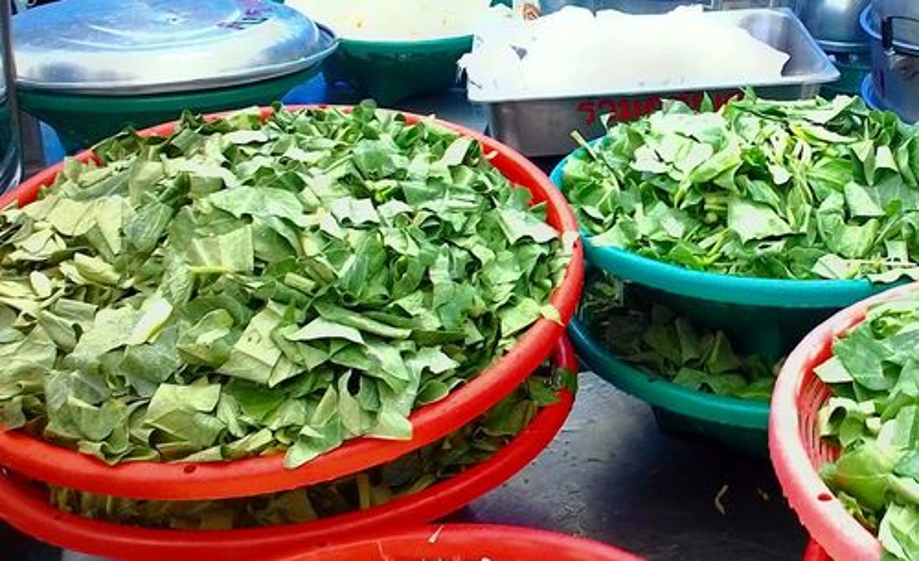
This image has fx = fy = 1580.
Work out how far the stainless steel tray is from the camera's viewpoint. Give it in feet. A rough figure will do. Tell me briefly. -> Maybe 7 feet.
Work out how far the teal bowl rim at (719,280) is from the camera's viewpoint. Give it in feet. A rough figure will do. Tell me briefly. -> The depth is 5 feet.
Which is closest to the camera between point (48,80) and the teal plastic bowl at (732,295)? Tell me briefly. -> The teal plastic bowl at (732,295) is closest.
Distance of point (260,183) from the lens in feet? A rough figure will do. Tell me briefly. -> Roughly 5 feet from the viewpoint.
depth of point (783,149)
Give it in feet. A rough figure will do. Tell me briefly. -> Somewhere near 6 feet.
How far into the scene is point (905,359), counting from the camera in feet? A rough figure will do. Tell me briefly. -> The camera is 5 feet from point (905,359).
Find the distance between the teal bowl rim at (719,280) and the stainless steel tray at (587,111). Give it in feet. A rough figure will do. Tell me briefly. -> ~2 feet
